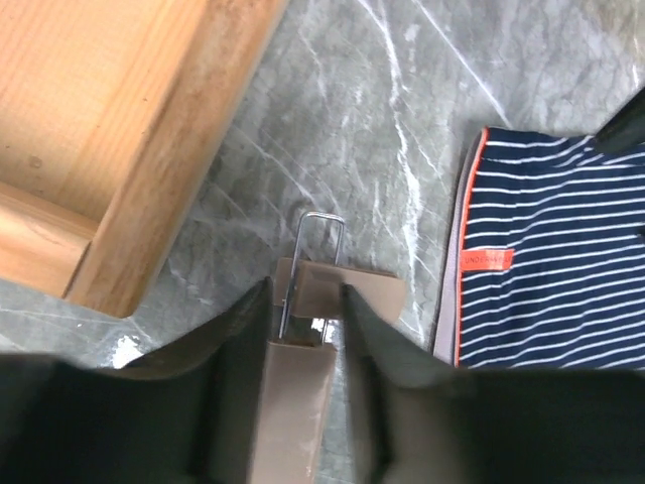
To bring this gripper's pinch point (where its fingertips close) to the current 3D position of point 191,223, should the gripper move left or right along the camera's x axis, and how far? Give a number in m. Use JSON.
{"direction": "left", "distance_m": 0.045}

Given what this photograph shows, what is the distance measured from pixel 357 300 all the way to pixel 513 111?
138 millimetres

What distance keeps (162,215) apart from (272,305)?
6.8cm

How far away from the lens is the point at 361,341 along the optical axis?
9.0 cm

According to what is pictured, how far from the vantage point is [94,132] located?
0.455 ft

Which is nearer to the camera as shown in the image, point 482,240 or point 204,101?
point 204,101

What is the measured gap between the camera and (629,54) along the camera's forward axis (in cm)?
21.0

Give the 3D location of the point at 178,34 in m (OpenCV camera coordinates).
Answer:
(-0.053, -0.078, 0.145)

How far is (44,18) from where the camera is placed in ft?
0.435

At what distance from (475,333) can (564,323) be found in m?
0.055

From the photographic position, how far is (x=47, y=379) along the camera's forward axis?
35 millimetres

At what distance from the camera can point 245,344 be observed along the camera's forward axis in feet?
0.340

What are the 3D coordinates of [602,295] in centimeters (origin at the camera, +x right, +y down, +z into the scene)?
(15.3, 2.8, 21.3)

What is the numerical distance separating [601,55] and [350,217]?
0.164 metres

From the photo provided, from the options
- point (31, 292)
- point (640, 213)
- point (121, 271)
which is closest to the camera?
point (121, 271)

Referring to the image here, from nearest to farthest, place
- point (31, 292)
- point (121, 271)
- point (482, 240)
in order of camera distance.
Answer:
point (121, 271) → point (31, 292) → point (482, 240)

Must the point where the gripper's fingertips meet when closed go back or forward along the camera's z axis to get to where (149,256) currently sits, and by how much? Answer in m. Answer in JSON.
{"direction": "back", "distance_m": 0.046}

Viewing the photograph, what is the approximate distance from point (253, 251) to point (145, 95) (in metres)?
0.071

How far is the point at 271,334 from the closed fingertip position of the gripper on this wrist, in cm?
2.7

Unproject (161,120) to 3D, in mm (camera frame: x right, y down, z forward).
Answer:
(-41, -32, 102)

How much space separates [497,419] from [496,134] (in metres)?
0.158

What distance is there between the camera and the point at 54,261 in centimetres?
9.6

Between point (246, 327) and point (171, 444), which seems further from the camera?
point (246, 327)

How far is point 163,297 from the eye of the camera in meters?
0.154

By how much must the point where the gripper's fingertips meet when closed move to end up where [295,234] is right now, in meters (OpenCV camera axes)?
(-0.005, -0.022, 0.017)

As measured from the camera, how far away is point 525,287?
197 millimetres
